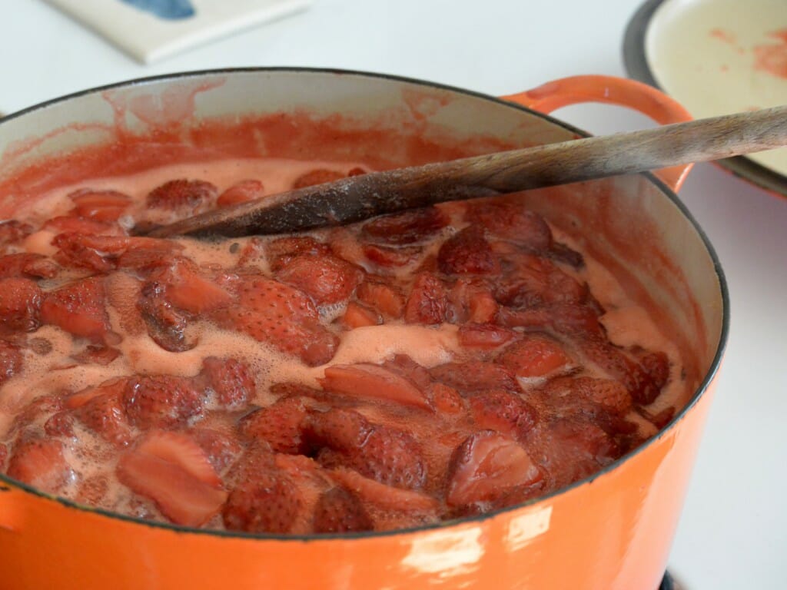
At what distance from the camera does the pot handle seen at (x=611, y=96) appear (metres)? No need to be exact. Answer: 0.51 metres
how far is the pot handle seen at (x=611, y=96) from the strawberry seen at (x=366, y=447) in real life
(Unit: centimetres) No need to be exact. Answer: 17 centimetres
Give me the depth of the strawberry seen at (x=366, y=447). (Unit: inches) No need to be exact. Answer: 17 inches
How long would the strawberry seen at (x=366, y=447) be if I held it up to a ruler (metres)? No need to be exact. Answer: 0.04 metres
